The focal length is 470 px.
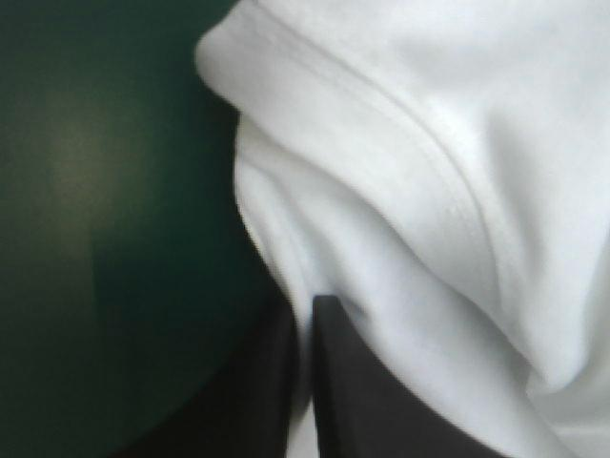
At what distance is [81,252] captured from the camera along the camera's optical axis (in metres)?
0.114

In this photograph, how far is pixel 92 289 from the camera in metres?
0.117

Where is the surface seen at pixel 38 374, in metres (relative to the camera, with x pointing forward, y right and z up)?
(0.122, -0.067, -0.043)

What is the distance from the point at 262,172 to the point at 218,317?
0.131 feet

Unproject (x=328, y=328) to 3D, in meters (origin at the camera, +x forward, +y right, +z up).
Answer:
(0.097, 0.006, -0.025)

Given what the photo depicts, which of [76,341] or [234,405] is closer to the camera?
[234,405]

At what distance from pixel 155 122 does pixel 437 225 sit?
2.72 inches

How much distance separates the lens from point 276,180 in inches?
4.30

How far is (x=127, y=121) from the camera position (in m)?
0.107

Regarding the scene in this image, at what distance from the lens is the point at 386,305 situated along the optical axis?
11.6 centimetres

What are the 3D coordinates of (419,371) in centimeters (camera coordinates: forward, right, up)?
(12.1, 3.0, -4.3)

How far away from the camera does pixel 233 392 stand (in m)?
0.075

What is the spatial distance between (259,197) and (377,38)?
43mm

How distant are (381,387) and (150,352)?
2.74 inches

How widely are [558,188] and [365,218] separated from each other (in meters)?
0.043

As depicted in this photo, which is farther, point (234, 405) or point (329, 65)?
point (329, 65)

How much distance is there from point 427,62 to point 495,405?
92 mm

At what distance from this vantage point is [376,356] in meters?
0.087

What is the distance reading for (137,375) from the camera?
0.406ft

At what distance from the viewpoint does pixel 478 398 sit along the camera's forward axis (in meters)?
0.126

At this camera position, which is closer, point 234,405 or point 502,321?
point 234,405
